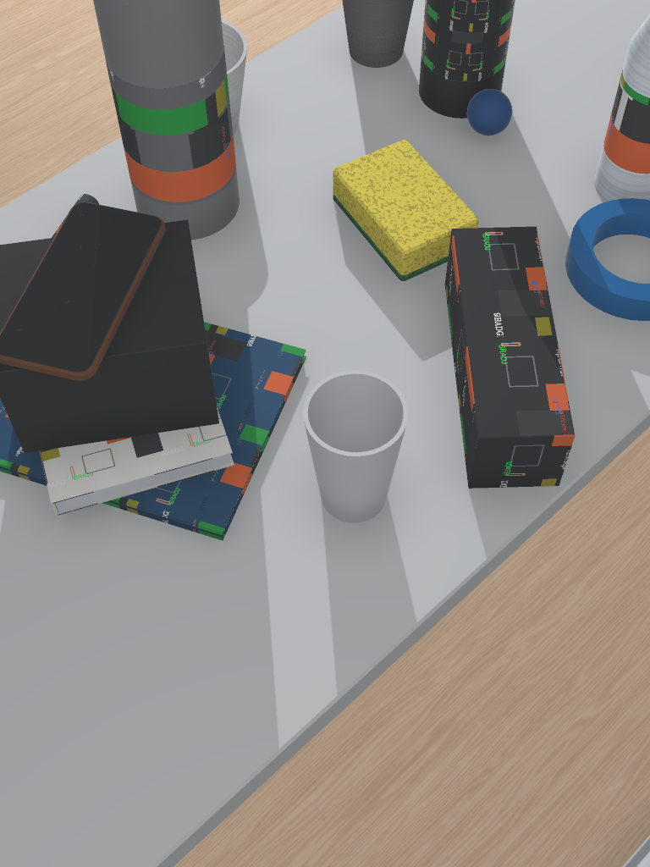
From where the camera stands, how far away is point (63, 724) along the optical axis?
68.9cm

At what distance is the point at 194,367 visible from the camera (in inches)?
28.51

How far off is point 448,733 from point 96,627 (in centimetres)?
74.2

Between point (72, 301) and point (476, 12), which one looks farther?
point (476, 12)

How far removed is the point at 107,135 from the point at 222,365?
1.272 m

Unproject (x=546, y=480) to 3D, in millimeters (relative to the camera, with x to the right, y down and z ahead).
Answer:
(156, 33, 775)

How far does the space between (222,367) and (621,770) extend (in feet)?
2.638

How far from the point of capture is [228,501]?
76.7cm

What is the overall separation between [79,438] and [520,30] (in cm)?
61.4

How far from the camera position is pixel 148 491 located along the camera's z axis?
0.772 m

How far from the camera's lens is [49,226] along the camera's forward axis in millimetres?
929

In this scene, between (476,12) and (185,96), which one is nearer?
(185,96)

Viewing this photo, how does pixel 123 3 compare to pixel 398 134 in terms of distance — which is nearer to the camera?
pixel 123 3

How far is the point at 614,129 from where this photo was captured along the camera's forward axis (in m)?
0.887

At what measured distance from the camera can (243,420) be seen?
80.5 cm

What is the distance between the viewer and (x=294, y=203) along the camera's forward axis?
941 mm

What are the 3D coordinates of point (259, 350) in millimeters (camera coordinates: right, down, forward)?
(-50, -63, 841)
